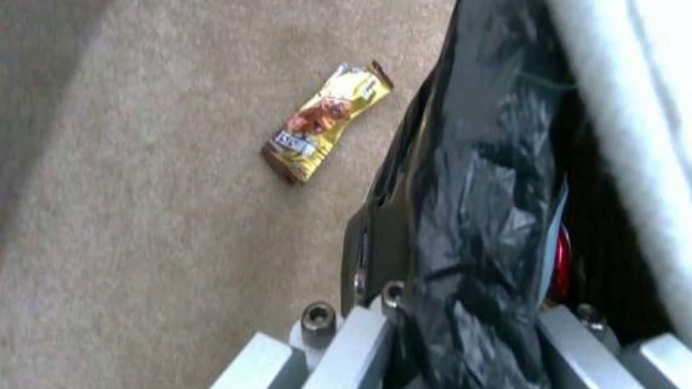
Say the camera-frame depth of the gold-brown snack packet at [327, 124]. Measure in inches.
22 inches

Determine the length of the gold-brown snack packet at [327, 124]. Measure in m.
0.19 meters

